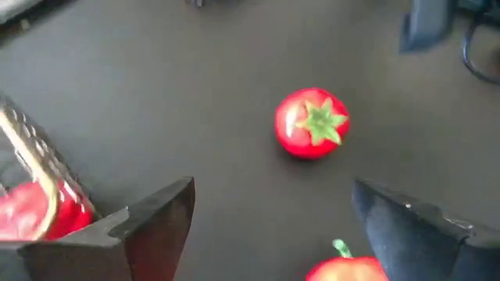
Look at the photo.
Without moving the gripper, would the round red tomato near (311, 118) need to be moved left to get in line with it?
yes
Looking at this photo, which direction (right or left) should the gripper shift to line up with the wrinkled red bell pepper near (25, 203)?
left
with the round red tomato near (311, 118) as reference, is the wrinkled red bell pepper near (25, 203) up or down in the image
down
If we drive the gripper forward 18 cm, do the fingertips stop short of the point where they'd be even with the wrinkled red bell pepper near (25, 203)?
no
